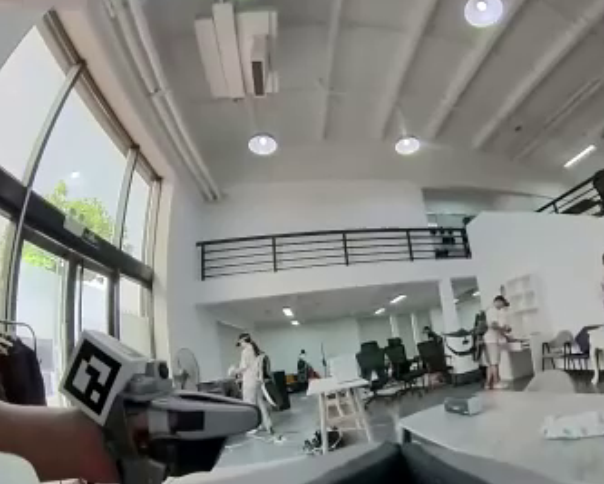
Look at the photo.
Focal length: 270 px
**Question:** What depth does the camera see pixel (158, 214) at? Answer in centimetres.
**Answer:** about 530.7 centimetres

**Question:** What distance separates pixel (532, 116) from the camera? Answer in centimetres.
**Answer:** about 551.2 centimetres

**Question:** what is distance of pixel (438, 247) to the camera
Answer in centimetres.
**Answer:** about 620.9 centimetres

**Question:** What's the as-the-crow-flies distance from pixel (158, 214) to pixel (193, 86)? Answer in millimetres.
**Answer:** about 2474 millimetres

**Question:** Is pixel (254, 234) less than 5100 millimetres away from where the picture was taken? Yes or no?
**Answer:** no

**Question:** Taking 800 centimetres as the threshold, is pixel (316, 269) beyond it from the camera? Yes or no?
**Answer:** no

